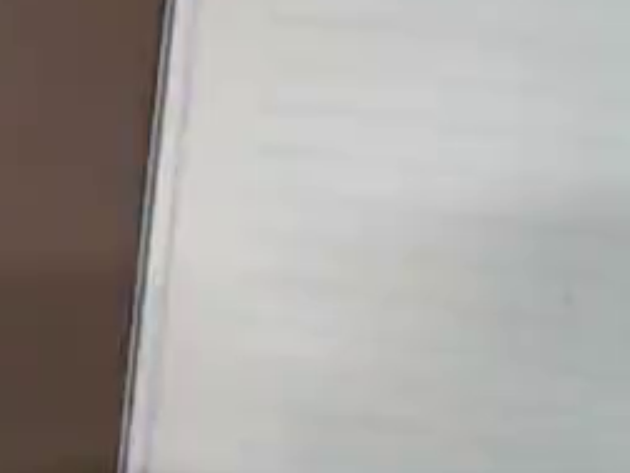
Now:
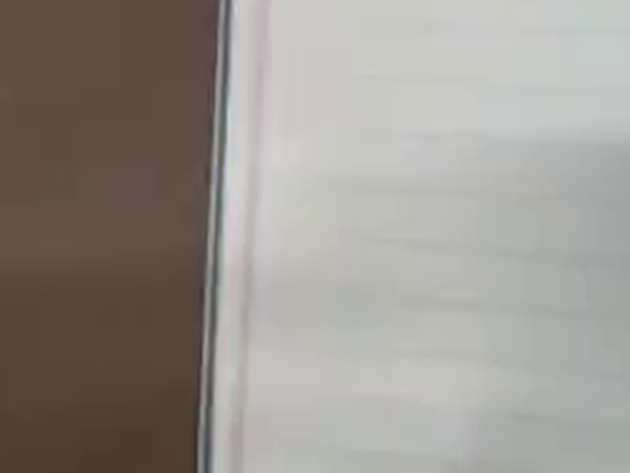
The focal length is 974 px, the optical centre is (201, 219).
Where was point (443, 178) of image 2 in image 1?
[333, 94]
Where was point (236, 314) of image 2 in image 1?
[167, 192]
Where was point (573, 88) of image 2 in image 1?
[437, 30]
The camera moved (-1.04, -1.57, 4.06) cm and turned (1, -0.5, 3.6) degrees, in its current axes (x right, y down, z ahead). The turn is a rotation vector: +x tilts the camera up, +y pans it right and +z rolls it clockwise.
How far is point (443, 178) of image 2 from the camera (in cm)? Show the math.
Same point in image 1: (333, 94)
Lens distortion: small
Without the rotation = (333, 94) rotated by (-1, 0.5, -3.6) degrees = (334, 103)
Shift in x = 334 − 443 = -109 px
Pixels from centre = 334 − 201 = 133 px
Depth = (focal length × move right − pixels from centre × move ahead) / shift = (974 × (-1.04) − 133 × 4.06) / (-109) = (-1012.96 − 539.98) / (-109) = -1552.94 / (-109) = 14.2 cm
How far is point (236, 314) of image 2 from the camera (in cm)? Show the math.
Same point in image 1: (167, 192)
Lens distortion: small
Without the rotation = (167, 192) rotated by (-1, 0.5, -3.6) degrees = (174, 211)
Shift in y = 211 − 314 = -103 px
Pixels from centre = 211 − 219 = -8 px
Depth = (focal length × move down − pixels from centre × move ahead) / shift = (974 × (-1.57) − (-8) × 4.06) / (-103) = (-1529.18 − (-32.48)) / (-103) = -1496.7 / (-103) = 14.5 cm
